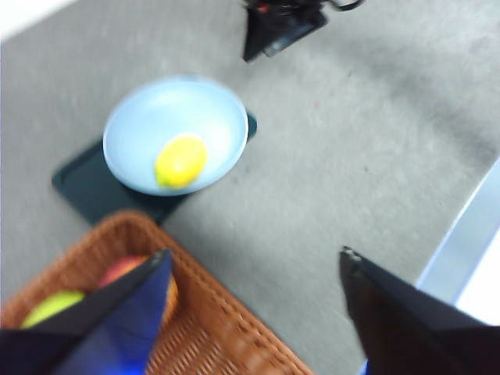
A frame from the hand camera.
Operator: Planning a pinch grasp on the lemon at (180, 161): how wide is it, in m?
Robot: Around 0.058 meters, I'd say.
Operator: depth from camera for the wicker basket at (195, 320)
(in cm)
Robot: Looks like 38.8 centimeters.
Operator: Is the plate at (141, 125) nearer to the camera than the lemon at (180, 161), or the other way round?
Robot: Pretty sure it's the lemon.
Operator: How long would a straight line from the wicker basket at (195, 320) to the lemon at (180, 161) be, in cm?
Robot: They're about 19.4 centimeters apart.
